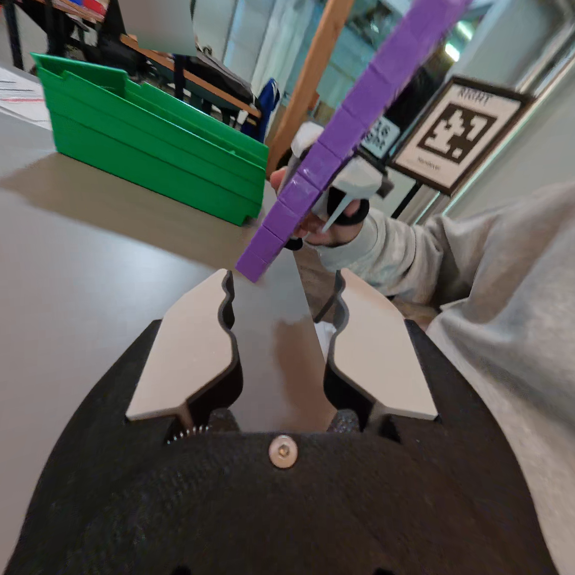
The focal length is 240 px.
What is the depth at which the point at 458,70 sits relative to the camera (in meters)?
2.295

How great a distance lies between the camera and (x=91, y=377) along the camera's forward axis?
155mm

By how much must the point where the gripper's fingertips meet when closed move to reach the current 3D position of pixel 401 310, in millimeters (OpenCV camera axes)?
(195, 48, 265)

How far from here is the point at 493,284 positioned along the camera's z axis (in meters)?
0.296

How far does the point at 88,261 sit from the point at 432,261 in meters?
0.433

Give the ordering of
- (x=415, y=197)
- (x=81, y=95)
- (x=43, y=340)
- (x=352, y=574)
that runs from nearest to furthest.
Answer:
1. (x=352, y=574)
2. (x=43, y=340)
3. (x=81, y=95)
4. (x=415, y=197)

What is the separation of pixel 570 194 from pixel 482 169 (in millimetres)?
2947

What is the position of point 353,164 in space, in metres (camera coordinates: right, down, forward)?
(0.041, -0.077, 0.151)

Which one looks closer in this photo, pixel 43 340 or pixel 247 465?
pixel 247 465

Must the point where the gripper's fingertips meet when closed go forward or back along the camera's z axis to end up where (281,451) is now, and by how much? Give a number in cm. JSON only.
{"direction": "back", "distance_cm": 9.2}

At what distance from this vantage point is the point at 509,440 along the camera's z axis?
0.216 meters

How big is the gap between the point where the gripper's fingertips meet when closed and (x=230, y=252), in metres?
0.209

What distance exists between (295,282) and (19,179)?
33.2 centimetres

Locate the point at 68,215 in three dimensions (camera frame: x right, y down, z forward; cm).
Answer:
(-22.9, -7.5, 25.2)

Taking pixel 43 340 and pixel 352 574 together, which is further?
pixel 43 340

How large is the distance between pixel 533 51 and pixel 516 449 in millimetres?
3693

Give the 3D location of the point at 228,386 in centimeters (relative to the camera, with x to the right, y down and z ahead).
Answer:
(-1.7, 2.9, 7.1)

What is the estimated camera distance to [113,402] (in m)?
0.063

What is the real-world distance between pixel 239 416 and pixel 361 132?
0.659ft

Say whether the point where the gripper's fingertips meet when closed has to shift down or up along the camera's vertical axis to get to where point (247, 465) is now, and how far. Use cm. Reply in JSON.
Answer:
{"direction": "down", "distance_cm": 4.5}

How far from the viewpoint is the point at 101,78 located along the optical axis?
376 millimetres

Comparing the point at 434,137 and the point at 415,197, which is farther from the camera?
the point at 415,197

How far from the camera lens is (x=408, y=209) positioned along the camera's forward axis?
303.4cm

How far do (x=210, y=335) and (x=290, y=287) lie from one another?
255 mm

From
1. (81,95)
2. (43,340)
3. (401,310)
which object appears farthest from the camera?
(401,310)

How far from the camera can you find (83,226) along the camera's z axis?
0.250 meters

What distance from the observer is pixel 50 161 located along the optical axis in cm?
30.7
